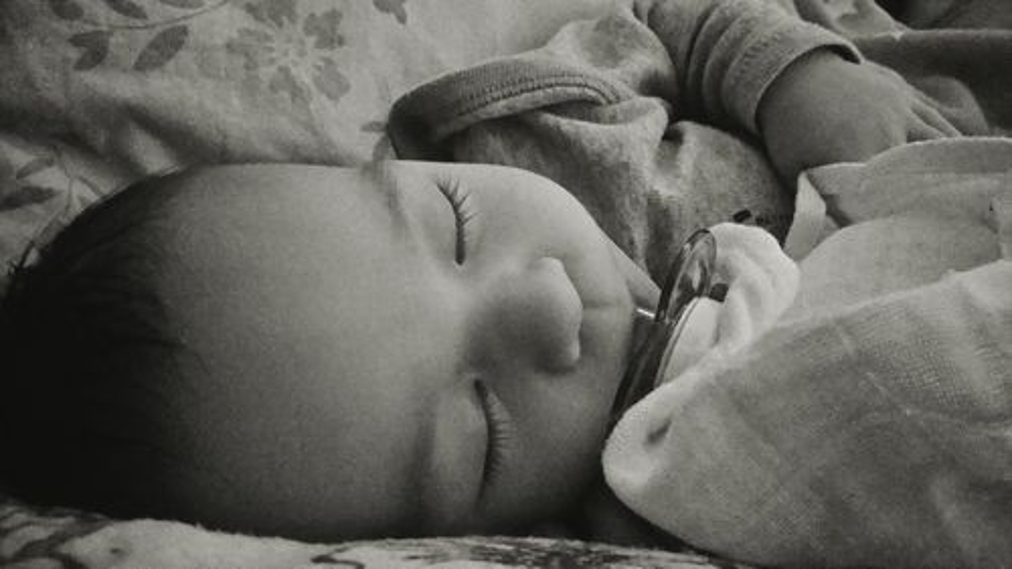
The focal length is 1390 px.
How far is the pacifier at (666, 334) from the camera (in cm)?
32.6
